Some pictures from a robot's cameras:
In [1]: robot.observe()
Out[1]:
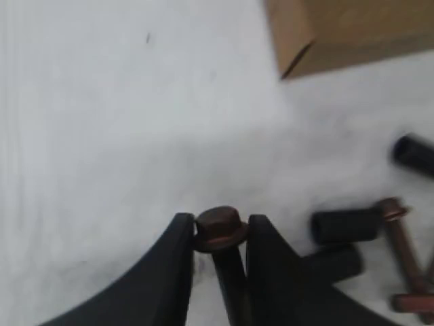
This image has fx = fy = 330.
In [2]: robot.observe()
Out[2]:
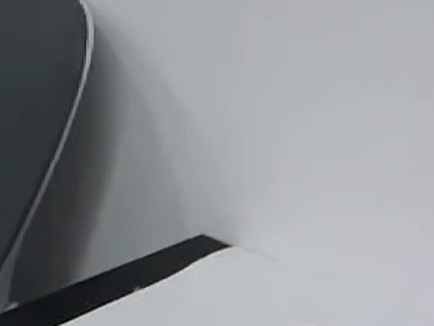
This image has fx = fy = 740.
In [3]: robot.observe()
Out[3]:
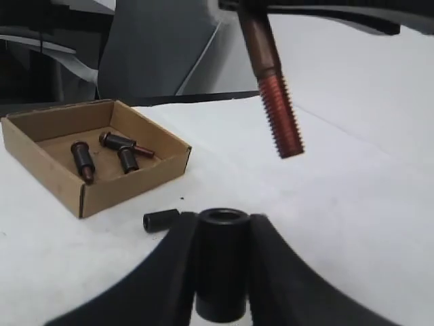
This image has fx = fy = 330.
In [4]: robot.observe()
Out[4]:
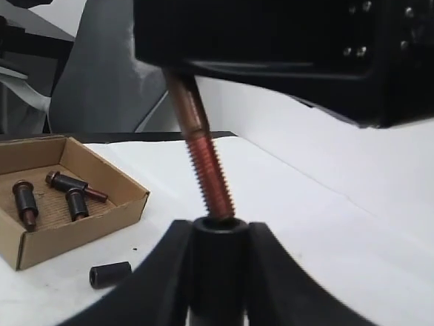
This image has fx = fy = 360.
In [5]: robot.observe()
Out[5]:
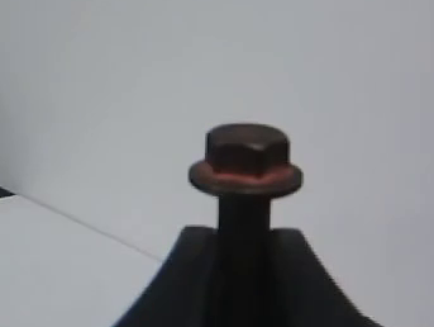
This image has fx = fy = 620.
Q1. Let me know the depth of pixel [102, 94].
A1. 72.0 centimeters.

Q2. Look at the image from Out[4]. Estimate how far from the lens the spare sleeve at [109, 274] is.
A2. 32.2 centimeters.

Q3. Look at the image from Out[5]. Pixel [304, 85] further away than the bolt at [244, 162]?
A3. Yes.

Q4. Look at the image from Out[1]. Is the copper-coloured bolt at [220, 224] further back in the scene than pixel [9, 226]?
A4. No.

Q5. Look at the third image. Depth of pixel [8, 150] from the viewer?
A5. 38.3 centimeters.

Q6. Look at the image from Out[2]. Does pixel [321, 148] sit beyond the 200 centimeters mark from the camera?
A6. No.

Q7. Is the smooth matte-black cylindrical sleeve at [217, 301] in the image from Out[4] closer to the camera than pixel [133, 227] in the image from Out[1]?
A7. Yes.

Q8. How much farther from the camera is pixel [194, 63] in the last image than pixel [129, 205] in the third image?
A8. 30.7 centimeters.

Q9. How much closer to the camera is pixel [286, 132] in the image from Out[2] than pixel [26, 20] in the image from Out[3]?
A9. 29.6 centimeters.

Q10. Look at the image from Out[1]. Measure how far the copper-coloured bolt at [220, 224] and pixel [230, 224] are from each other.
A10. 0.3 centimeters.

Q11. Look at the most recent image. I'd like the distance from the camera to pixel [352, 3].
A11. 57.5 centimeters.

